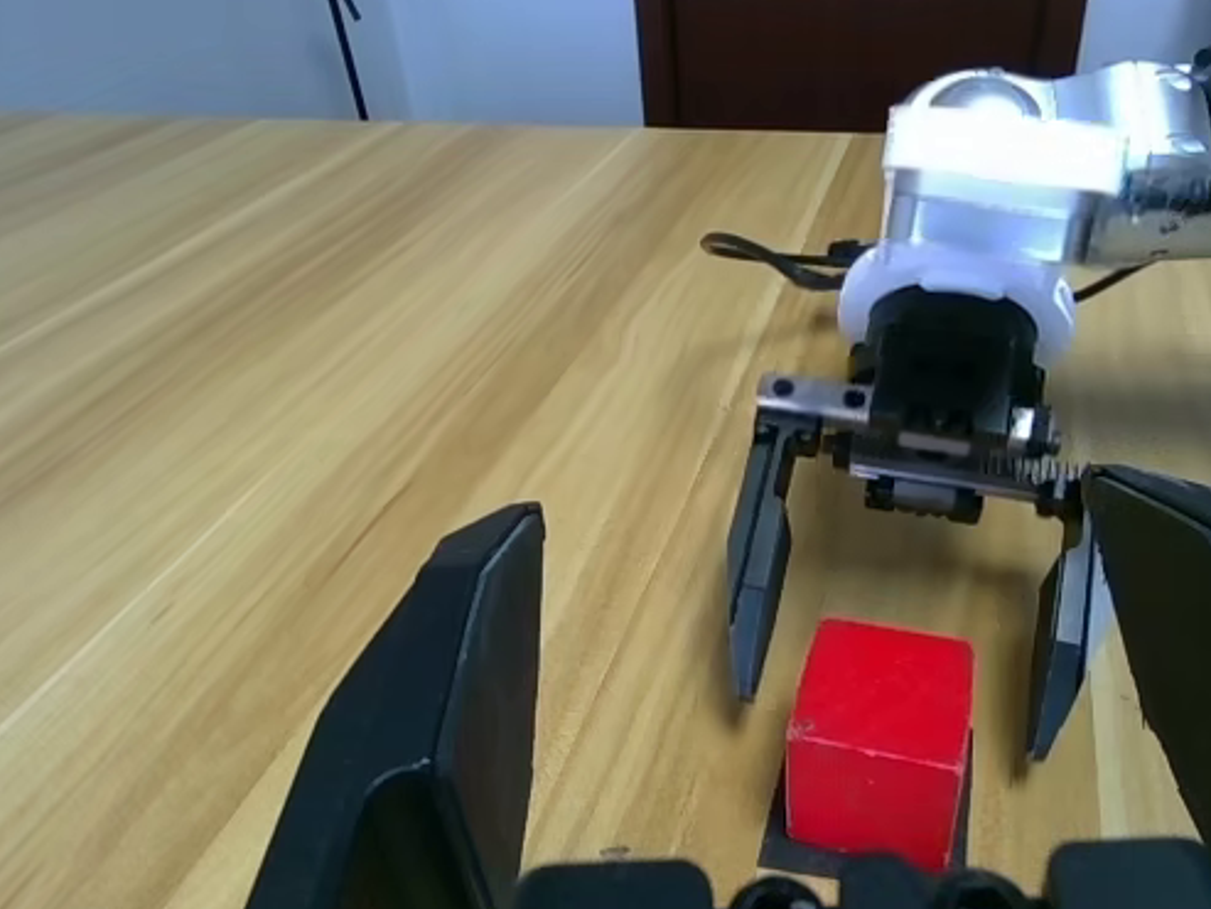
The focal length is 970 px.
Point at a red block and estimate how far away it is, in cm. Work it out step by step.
Pixel: (880, 721)
Endpoints: (789, 728), (963, 759)
Apparent size = √((963 − 789)² + (759 − 728)²) = 177 px
Real size ≈ 3.9 cm
Depth = focal length × real size / apparent size = 970 × 3.9 / 177 = 21.4 cm
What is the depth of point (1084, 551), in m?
0.251
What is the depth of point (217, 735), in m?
0.275
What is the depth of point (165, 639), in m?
0.308
